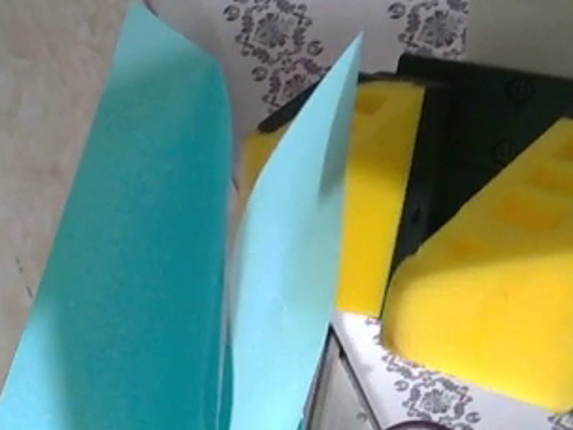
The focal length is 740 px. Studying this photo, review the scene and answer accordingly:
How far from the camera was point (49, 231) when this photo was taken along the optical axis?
1.248ft

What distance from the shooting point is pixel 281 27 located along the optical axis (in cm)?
67.8

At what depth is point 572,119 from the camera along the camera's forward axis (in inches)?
6.24

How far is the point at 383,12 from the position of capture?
0.66m

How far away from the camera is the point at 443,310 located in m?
0.12

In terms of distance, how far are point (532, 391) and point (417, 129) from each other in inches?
2.82

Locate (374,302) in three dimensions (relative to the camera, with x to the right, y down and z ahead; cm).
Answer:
(2.1, 2.1, 18.1)

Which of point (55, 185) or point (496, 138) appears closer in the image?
point (496, 138)

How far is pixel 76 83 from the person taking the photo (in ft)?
1.52

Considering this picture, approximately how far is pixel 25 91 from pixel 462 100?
11.41 inches

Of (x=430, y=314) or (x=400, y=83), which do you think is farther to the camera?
(x=400, y=83)

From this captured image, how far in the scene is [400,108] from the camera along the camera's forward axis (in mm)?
171

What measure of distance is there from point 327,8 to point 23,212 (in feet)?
1.28

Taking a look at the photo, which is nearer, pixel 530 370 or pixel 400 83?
pixel 530 370

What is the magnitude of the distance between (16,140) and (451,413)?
1.871 ft

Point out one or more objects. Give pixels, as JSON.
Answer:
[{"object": "paper", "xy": [127, 312]}]

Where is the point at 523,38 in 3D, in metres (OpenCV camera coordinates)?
(0.056, -0.042, 0.187)

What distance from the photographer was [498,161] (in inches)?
7.37
